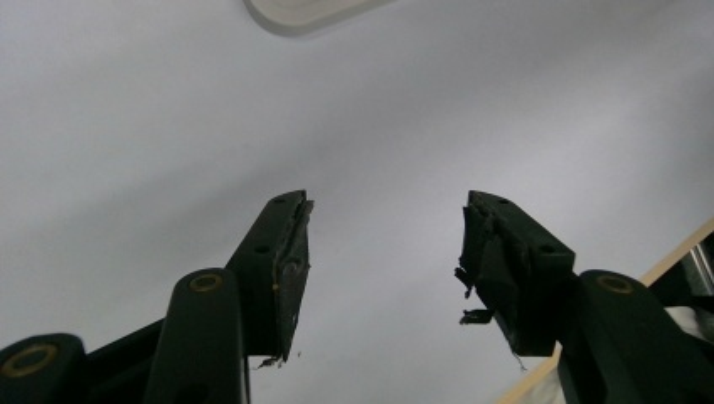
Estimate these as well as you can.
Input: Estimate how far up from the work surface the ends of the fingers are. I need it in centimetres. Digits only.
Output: 8.3
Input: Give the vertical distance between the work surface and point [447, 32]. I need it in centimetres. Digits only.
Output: 0.0
